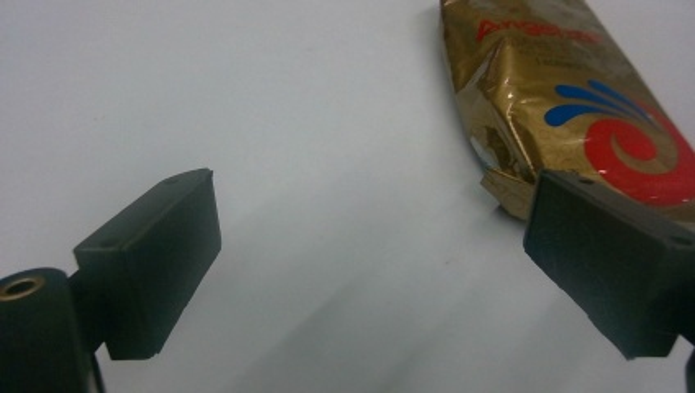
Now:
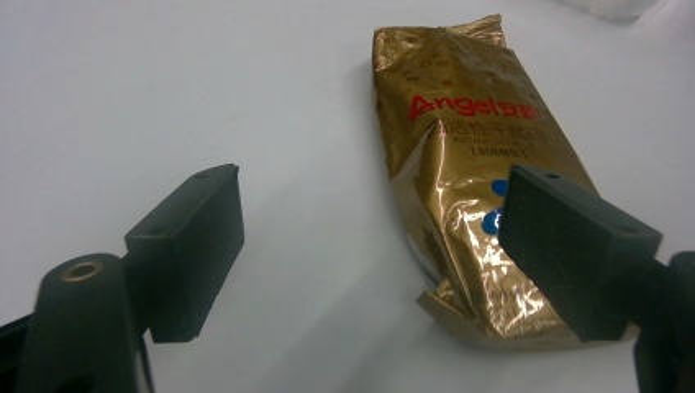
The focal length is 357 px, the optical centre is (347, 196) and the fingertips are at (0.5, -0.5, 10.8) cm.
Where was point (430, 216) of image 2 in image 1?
[496, 110]
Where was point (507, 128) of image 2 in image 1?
[570, 48]
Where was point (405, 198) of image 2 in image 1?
[471, 105]
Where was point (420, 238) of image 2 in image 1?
[483, 136]
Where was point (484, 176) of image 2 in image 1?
[548, 81]
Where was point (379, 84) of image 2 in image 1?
[446, 15]
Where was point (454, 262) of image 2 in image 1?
[519, 142]
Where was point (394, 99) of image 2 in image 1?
[461, 25]
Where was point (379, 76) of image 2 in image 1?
[447, 8]
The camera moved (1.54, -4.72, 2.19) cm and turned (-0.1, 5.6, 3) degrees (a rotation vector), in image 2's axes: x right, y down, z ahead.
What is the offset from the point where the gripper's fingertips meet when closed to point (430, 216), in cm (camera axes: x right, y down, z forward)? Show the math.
In image 1: (496, 110)
Lens distortion: small
Corrected for the turn = (496, 110) rotated by (0.1, -5.6, -3) degrees = (452, 106)
Shift in y = 106 - 216 = -110 px
Pixels from centre = 106 - 196 = -90 px
Depth = (focal length * move down - pixels from centre * move ahead) / shift = (357 * (-4.72) - (-90) * 2.19) / (-110) = (-1685.04 - (-197.1)) / (-110) = -1487.94 / (-110) = 13.5 cm
Right of the camera = (x - centre x) * depth / focal length = (430 - 347) * 13.5 / 357 = 3.1 cm
Down from the camera = (y - centre y) * depth / focal length = (216 - 196) * 13.5 / 357 = 0.8 cm
From the fingertips = (right, down, depth) - fingertips = (3.1, 0.8, 13.5) - (0.5, -0.5, 10.8) = (2.6, 1.3, 2.7) cm
Would closing now pinch that exact spot? no
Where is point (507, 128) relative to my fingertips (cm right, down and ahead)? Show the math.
In image 1: (570, 48)
Lens distortion: small
Corrected for the turn = (570, 48) rotated by (0.1, -5.6, -3) degrees = (517, 45)
Shift in y = 45 - 128 = -83 px
Pixels from centre = 45 - 196 = -151 px
Depth = (focal length * move down - pixels from centre * move ahead) / shift = (357 * (-4.72) - (-151) * 2.19) / (-83) = (-1685.04 - (-330.69)) / (-83) = -1354.35 / (-83) = 16.3 cm
Right of the camera = (x - centre x) * depth / focal length = (507 - 347) * 16.3 / 357 = 7.3 cm
Down from the camera = (y - centre y) * depth / focal length = (128 - 196) * 16.3 / 357 = -3.1 cm
From the fingertips = (right, down, depth) - fingertips = (7.3, -3.1, 16.3) - (0.5, -0.5, 10.8) = (6.8, -2.6, 5.5) cm
Would closing now pinch that exact spot? no
